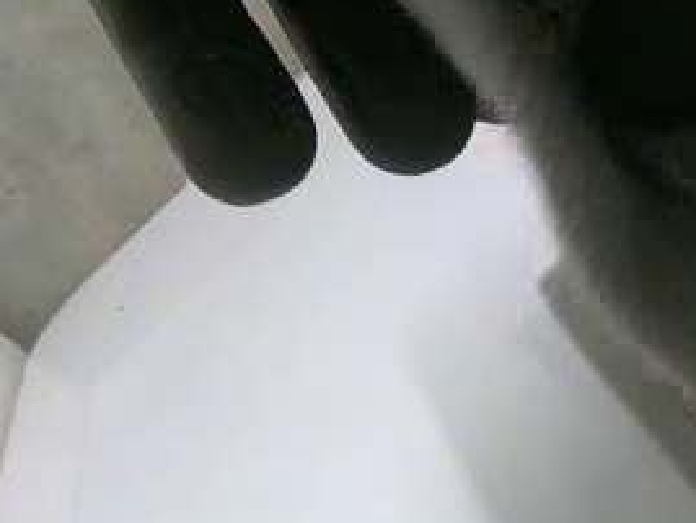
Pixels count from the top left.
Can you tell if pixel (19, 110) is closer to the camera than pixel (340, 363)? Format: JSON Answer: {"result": false}
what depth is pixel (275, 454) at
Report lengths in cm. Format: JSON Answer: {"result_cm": 34.1}
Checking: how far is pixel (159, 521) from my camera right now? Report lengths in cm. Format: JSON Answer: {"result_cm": 37.3}
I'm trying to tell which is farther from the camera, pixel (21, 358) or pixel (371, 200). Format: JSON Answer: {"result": "pixel (21, 358)"}
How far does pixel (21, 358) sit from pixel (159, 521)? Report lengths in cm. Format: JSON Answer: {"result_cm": 29.4}
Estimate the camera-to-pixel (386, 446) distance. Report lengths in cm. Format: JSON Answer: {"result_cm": 29.5}
